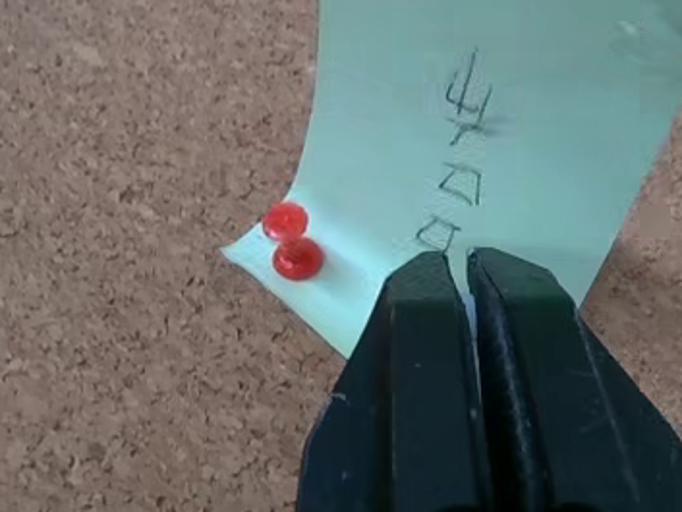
Prompt: At which pixel can you see a pale green note, and how far away, in metres?
Response: x=489, y=72, 0.097 meters

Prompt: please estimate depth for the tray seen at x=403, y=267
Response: no tray in view

Prompt: What's the depth to the surface at x=68, y=292?
Response: about 0.121 meters

Prompt: Find the red pushpin. Give the pixel, then the depth in metres.
Response: x=294, y=259, 0.120 meters

